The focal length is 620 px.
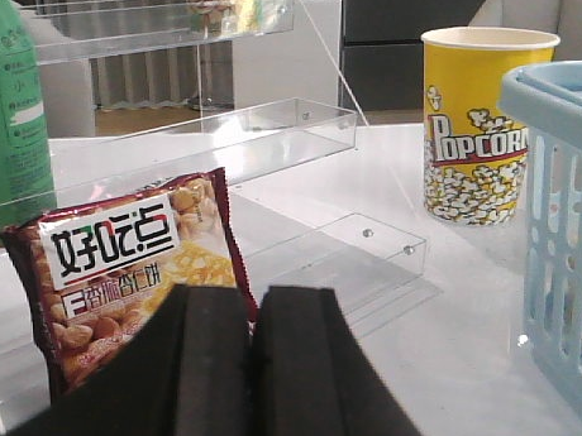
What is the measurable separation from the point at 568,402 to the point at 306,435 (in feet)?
1.203

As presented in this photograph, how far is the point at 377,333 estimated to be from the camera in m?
0.460

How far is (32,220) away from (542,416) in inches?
12.41

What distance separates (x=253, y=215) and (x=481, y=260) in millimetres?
227

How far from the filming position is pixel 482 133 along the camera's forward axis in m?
0.574

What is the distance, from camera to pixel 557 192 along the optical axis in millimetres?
368

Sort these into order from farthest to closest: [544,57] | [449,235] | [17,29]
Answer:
[449,235]
[544,57]
[17,29]

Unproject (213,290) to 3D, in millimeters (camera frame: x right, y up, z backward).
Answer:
(-14, -13, -112)

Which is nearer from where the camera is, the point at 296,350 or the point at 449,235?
the point at 296,350

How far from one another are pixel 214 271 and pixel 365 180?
0.382m

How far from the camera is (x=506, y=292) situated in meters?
0.512

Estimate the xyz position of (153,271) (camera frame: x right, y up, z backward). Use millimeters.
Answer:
(-82, -32, -367)

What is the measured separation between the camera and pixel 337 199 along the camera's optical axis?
691 mm

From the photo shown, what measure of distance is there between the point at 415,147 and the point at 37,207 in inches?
23.64

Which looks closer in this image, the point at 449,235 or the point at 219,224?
the point at 219,224

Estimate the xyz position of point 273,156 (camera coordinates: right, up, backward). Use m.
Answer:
(-0.013, 0.048, -0.482)

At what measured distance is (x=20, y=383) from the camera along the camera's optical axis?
0.402 m

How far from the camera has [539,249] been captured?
39.6 centimetres

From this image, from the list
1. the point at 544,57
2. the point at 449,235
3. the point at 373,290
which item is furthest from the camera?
the point at 449,235

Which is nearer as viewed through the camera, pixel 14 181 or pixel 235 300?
pixel 235 300

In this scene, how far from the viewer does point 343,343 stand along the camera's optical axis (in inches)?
3.85

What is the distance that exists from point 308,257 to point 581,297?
0.826 ft

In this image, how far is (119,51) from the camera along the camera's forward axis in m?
0.439
